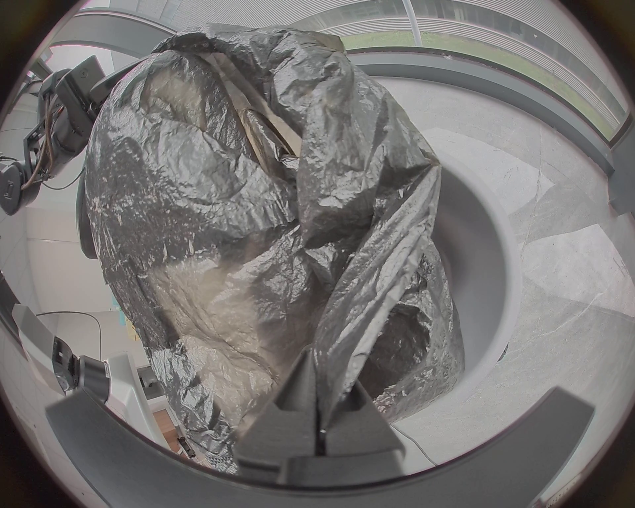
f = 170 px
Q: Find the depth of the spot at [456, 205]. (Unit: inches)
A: 9.6 inches.
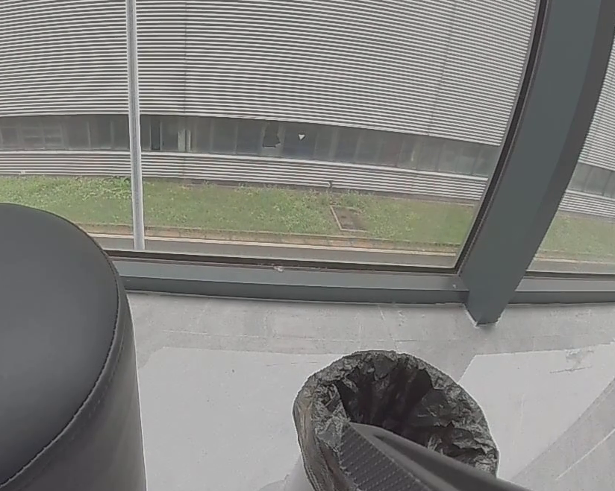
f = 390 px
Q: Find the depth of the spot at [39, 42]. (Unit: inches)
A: 22.5 inches.
